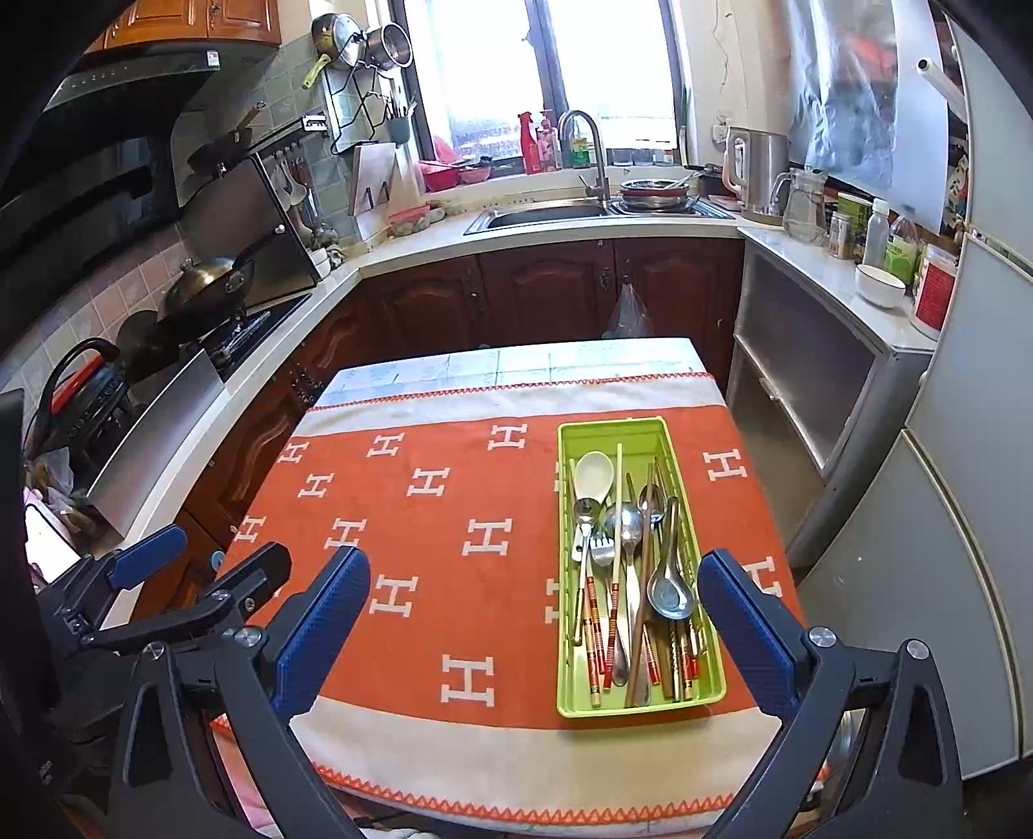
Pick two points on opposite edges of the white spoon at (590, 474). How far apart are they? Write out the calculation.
Actual span ≈ 4.5 cm
Opposite edges: (573, 471), (613, 480)
Apparent span = √((613 − 573)² + (480 − 471)²) = 41 px
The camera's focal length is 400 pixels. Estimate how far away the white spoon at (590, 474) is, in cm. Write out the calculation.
Distance from the camera = focal length × actual span ÷ apparent span = 400 × 4.5 ÷ 41 = 43.9 cm
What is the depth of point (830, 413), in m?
0.610
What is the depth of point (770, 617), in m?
0.077
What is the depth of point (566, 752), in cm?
24.0
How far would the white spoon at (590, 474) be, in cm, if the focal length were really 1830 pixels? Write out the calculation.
Distance from the camera = focal length × actual span ÷ apparent span = 1830 × 4.5 ÷ 41 = 200.9 cm
